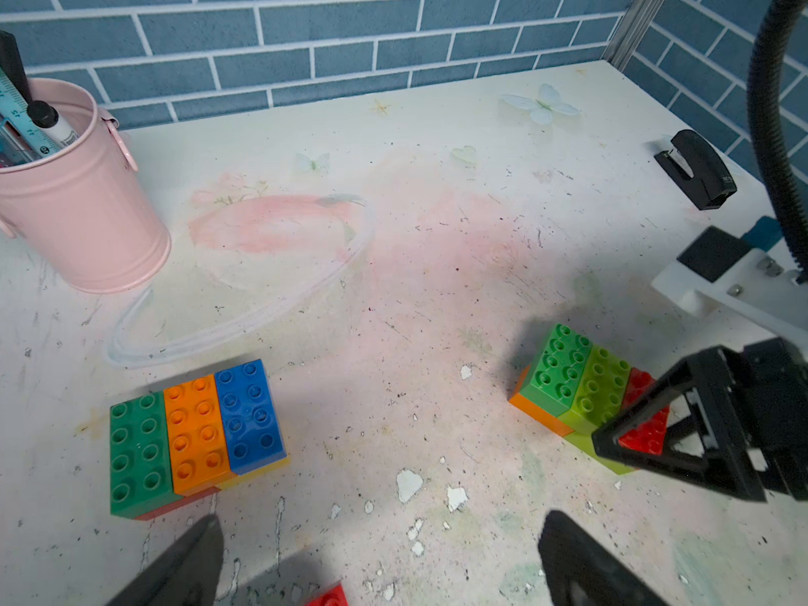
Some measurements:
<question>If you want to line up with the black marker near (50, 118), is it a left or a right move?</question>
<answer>Left!</answer>
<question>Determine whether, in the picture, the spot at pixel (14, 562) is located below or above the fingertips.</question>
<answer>The spot at pixel (14, 562) appears below the fingertips in the picture.</answer>
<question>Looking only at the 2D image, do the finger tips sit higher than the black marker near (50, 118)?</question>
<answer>No.</answer>
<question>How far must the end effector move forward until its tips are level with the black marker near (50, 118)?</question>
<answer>Still 17.1 centimetres.</answer>
